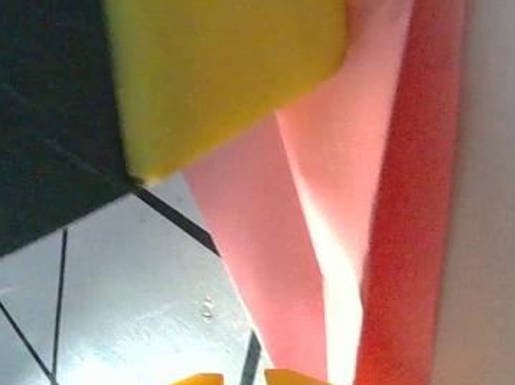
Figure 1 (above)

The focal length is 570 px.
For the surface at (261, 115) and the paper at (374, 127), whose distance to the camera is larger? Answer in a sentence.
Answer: The paper at (374, 127) is farther.
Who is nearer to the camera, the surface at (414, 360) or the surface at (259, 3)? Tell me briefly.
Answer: The surface at (259, 3), by the look of it.
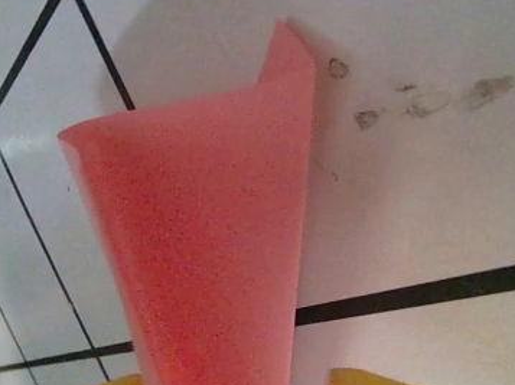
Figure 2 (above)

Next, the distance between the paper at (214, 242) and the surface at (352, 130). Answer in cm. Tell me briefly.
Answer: Close to 3.1cm.
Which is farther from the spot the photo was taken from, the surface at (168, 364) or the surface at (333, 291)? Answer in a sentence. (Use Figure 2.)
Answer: I think the surface at (333, 291).
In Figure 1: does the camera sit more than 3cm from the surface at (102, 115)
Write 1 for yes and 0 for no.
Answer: 1
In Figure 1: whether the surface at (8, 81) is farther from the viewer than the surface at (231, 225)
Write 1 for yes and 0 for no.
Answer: 0
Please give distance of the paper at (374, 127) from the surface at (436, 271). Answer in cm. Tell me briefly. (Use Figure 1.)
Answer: 2.7cm or so.
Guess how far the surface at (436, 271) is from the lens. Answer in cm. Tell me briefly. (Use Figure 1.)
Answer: Looks like 9.6cm.
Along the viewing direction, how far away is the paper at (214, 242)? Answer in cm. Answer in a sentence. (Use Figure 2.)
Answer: I'd say 9.1cm.
